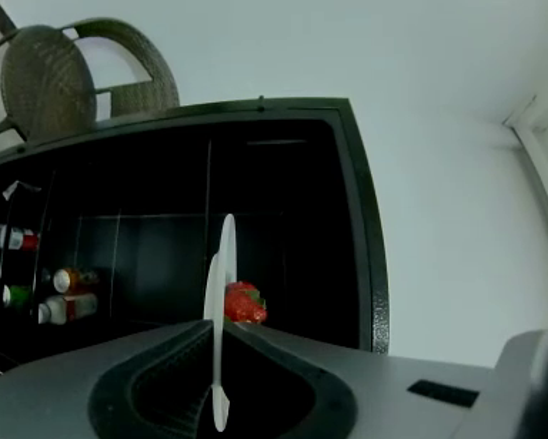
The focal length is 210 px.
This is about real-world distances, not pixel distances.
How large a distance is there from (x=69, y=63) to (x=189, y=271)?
763 mm

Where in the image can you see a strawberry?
[243,304]

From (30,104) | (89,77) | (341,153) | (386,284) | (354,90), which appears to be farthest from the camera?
(354,90)

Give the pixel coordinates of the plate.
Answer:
[224,261]

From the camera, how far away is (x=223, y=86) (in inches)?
31.29

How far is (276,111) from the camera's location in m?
0.243

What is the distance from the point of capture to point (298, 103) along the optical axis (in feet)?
0.818

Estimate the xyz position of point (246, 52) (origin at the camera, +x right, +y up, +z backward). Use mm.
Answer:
(-70, 626, -684)

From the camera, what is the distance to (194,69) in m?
0.696

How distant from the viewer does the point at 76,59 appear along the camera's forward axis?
0.410 m

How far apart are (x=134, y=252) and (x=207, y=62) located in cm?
74.3

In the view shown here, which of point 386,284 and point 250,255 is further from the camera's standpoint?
point 250,255

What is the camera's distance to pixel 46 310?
0.260m

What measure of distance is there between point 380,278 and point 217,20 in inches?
33.45

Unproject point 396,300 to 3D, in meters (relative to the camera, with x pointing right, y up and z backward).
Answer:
(0.462, -0.290, -0.764)

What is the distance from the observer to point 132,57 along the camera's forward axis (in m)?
0.546

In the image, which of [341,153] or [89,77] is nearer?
[341,153]

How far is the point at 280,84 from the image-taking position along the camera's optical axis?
0.836 metres

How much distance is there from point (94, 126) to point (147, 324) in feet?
1.503
